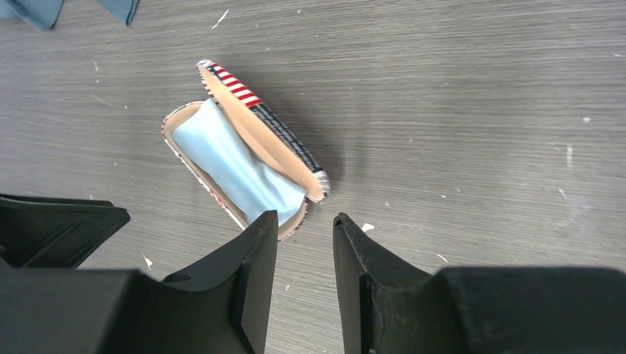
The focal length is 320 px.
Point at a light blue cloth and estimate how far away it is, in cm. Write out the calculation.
Position in the image: (259, 191)
Edges: (188, 120), (288, 218)
Span in the image = sqrt((288 - 188)**2 + (218 - 120)**2) = 140 px
Physical span ~ 13.4 cm
Depth = focal length * physical span / span in the image = 320 * 13.4 / 140 = 30.6 cm
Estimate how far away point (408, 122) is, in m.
0.253
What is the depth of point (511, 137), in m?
0.228
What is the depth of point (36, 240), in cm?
21.1
